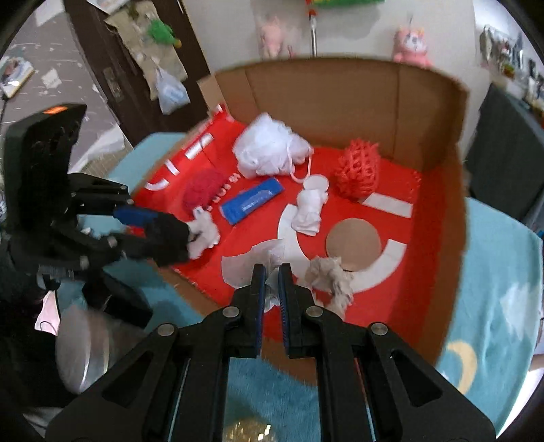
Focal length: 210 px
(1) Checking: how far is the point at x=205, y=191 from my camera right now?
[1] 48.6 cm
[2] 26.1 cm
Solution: 2
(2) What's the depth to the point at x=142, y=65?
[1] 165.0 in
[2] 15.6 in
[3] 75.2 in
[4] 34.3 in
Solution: 4
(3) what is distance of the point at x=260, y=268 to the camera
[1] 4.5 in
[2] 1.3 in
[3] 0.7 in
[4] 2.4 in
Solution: 1
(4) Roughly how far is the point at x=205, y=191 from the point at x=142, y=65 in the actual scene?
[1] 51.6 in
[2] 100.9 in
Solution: 1
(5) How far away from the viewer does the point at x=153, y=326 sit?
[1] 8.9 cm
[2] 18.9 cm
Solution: 2
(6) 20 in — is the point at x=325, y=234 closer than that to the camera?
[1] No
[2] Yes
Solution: 2
